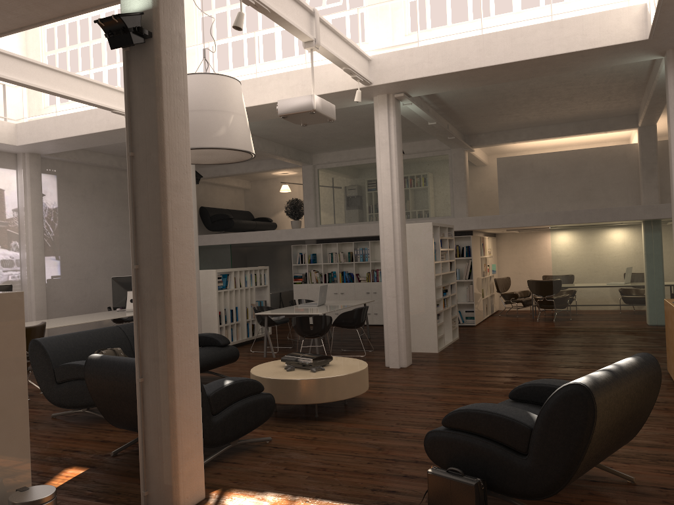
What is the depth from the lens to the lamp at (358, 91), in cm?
964.0
